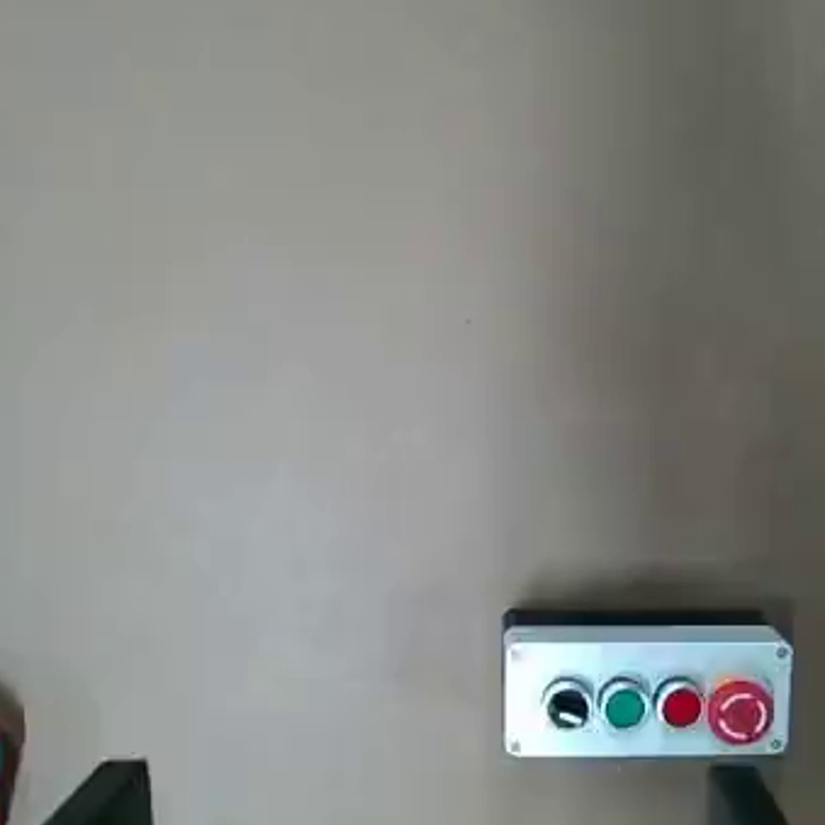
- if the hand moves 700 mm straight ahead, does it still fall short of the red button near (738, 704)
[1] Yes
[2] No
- [2]
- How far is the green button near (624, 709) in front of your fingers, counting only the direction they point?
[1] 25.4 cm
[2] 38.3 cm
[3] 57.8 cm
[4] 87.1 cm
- [2]
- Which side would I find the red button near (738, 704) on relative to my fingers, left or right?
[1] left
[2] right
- [2]
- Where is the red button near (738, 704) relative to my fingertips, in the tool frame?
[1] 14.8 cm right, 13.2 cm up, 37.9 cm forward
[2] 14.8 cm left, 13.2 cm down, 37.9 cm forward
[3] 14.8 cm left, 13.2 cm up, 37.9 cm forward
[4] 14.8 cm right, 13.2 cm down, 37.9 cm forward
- [4]
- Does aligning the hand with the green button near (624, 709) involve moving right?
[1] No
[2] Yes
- [2]
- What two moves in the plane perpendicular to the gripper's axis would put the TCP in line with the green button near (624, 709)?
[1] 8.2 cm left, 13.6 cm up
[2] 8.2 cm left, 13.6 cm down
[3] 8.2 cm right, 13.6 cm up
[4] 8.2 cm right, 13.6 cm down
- [4]
